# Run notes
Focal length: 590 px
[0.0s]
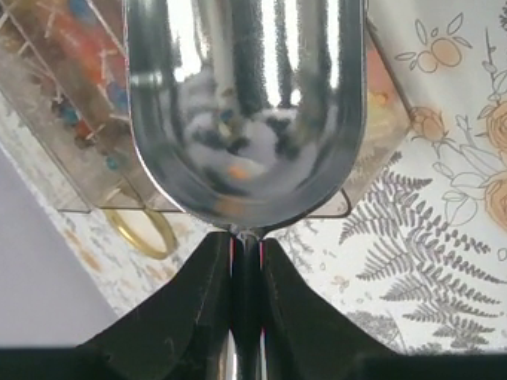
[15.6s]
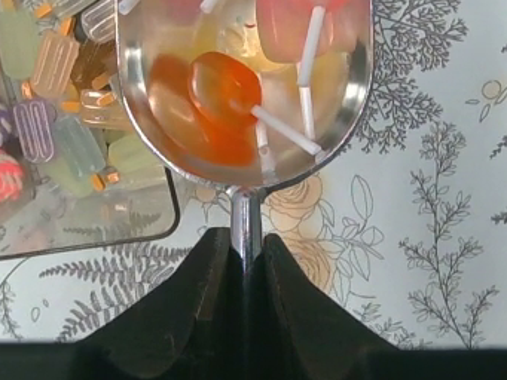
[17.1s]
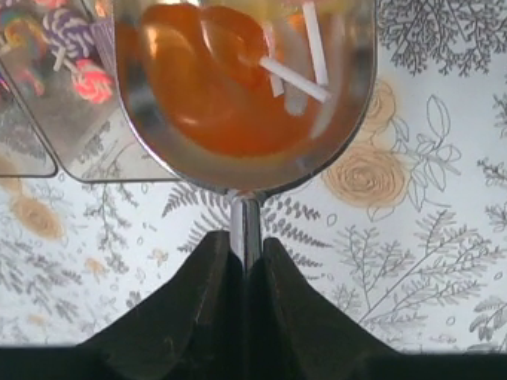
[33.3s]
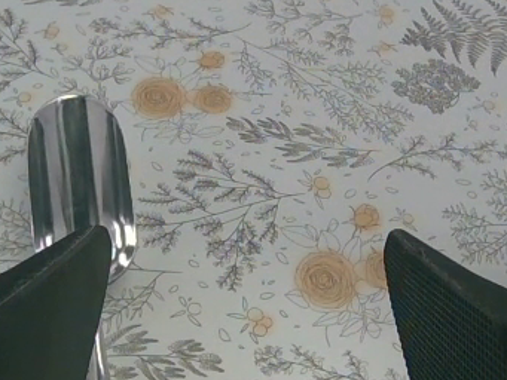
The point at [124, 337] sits 13.4 inches from the camera.
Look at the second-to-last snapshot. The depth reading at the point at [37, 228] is 15.9 inches.
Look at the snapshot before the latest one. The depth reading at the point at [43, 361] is 1.3 inches.
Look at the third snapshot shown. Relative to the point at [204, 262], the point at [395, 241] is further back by 6.9 inches.
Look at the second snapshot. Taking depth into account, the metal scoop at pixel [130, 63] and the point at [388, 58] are 5.1 inches apart.
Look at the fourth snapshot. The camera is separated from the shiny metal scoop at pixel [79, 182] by 12.7 inches.
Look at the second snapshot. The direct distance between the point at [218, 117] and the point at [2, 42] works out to 6.2 inches.
